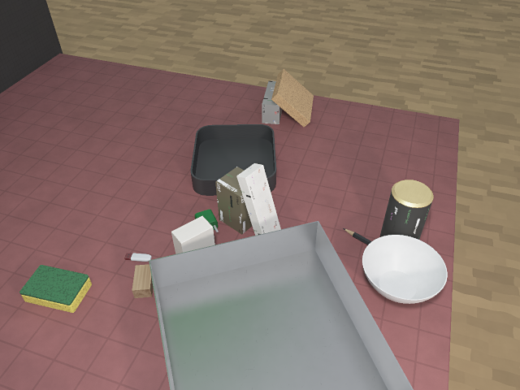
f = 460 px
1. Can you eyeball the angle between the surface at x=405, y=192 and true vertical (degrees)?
~90°.
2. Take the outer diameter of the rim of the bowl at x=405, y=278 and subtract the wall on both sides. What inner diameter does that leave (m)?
~0.125 meters.
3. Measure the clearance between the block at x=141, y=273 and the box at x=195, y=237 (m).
~0.045 meters.
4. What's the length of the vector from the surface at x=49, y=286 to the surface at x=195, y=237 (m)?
~0.240 meters.
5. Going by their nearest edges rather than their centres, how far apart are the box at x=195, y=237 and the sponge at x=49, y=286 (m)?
~0.144 meters.
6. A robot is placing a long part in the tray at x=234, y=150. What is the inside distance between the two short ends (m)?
~0.185 meters.
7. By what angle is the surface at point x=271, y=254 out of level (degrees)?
~90°.
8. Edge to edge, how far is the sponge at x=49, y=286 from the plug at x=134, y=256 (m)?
~0.067 meters.
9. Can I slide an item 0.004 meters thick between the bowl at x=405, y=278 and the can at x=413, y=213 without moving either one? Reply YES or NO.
YES.
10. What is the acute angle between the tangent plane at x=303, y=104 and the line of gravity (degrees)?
~49°.
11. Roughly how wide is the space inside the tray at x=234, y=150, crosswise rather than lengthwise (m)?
~0.165 meters.
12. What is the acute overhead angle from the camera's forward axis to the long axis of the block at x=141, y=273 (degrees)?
~5°.
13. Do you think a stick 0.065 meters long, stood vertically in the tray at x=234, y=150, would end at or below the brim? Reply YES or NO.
NO.
